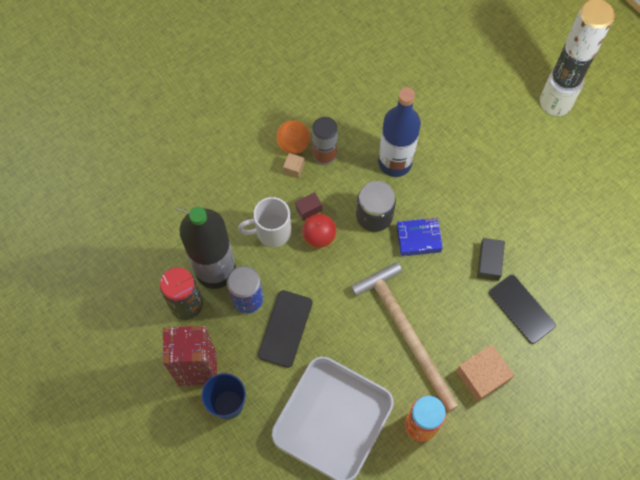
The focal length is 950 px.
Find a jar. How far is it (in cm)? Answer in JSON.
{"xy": [425, 418], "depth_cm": 175.8}
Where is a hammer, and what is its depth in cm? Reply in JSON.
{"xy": [405, 328], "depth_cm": 194.3}
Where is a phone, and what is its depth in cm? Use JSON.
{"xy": [522, 309], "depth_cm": 197.5}
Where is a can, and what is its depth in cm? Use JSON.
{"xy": [324, 140], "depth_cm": 198.2}
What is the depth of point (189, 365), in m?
1.763
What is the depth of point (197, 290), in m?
1.893
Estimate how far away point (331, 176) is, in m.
2.090
